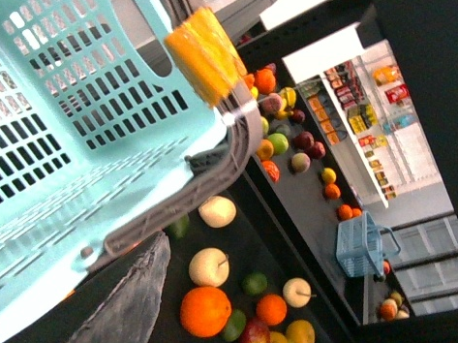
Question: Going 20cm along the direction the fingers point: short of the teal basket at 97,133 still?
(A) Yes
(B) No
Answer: A

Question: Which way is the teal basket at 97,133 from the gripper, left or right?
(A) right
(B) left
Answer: B

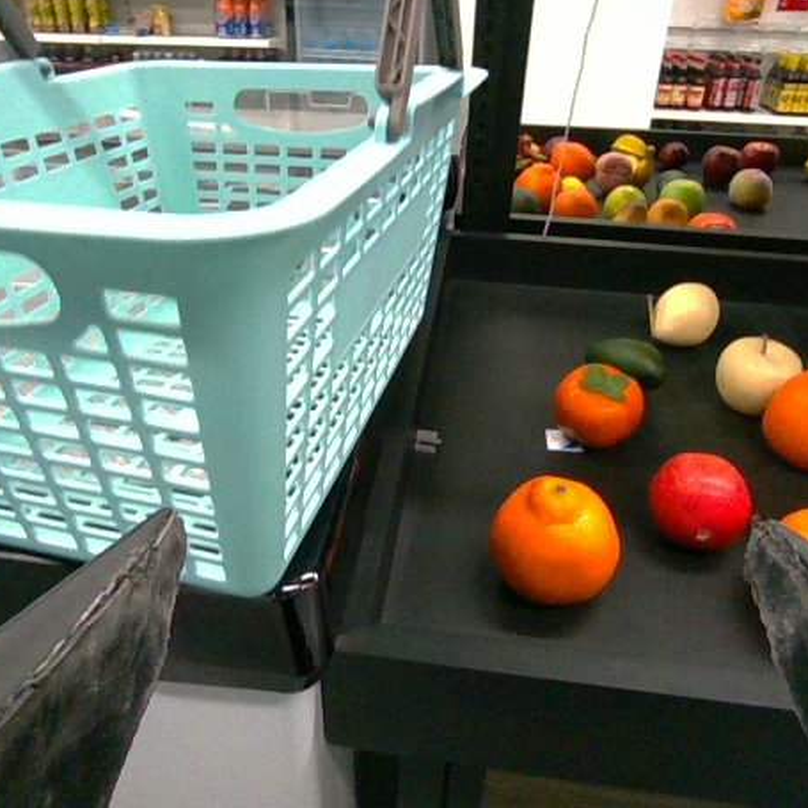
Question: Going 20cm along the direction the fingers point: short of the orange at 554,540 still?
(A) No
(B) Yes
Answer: B

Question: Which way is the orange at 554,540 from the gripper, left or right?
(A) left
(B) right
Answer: B

